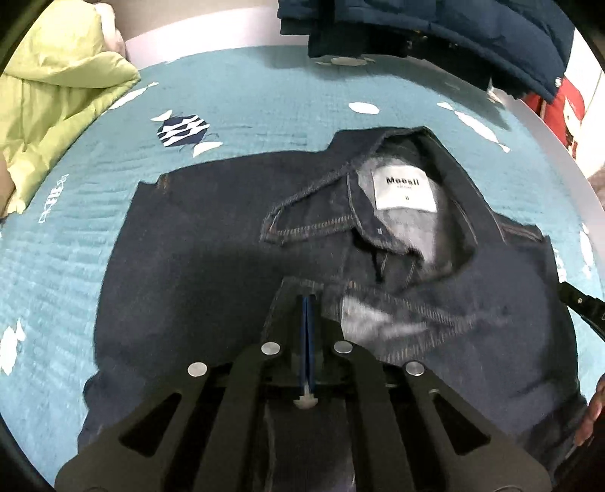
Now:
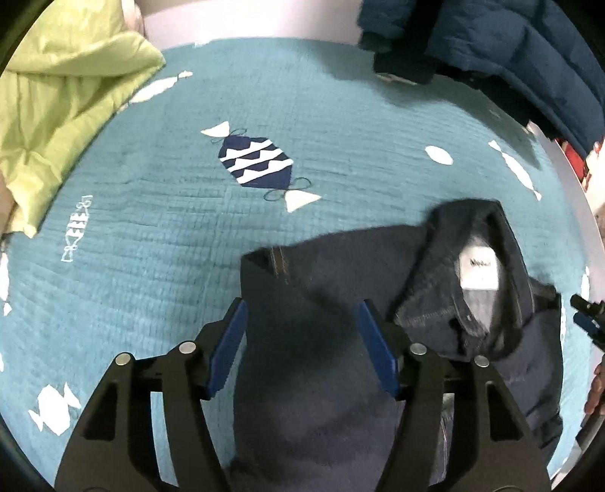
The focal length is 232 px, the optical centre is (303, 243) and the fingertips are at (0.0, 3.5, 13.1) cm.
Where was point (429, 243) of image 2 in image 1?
[320, 159]
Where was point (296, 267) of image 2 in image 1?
[175, 185]
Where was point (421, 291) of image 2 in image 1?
[304, 202]
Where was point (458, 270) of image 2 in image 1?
[366, 187]
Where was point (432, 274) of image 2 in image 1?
[319, 184]
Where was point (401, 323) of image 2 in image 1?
[272, 232]
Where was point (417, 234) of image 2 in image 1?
[310, 157]
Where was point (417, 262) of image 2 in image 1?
[303, 177]
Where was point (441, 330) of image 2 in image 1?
[341, 248]
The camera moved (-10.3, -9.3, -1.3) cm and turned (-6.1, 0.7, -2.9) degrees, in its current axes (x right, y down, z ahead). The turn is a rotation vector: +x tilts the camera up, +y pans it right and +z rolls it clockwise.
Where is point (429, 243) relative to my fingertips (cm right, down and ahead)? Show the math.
Same point in image 1: (320, 159)
Lens distortion: noticeable, but triangulation still works here
Without the rotation = (320, 159) rotated by (6.1, -0.7, 2.9) degrees = (323, 131)
Shift in y = 131 − 243 = -112 px
Pixels from centre = 131 − 243 = -112 px
Depth = (focal length × move down − pixels from centre × move ahead) ÷ shift = (232 × (-9.3) − (-112) × (-1.3)) ÷ (-112) = (-2157.6 − 145.6) ÷ (-112) = -2303.2 ÷ (-112) = 20.6 cm
Right of the camera ≈ 12.6 cm
Down from the camera ≈ 0.0 cm
Offset = (right, down, depth) − fingertips = (12.6, 0.0, 20.6) − (0.0, 3.5, 13.1) = (12.6, -3.5, 7.5) cm
If I closed now, would that point be between the fingertips? no
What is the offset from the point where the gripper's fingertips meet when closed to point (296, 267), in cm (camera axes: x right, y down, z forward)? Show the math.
Same point in image 1: (175, 185)
Lens distortion: too large to triangulate
Depth ≈ 17.9 cm
Right of the camera = (x − centre x) × depth ÷ focal length = (296 − 303) × 17.9 ÷ 232 = -0.5 cm
Down from the camera = (y − centre y) × depth ÷ focal length = (267 − 243) × 17.9 ÷ 232 = 1.9 cm
Offset = (right, down, depth) − fingertips = (-0.5, 1.9, 17.9) − (0.0, 3.5, 13.1) = (-0.5, -1.6, 4.8) cm
If I closed now, would that point be between the fingertips? no
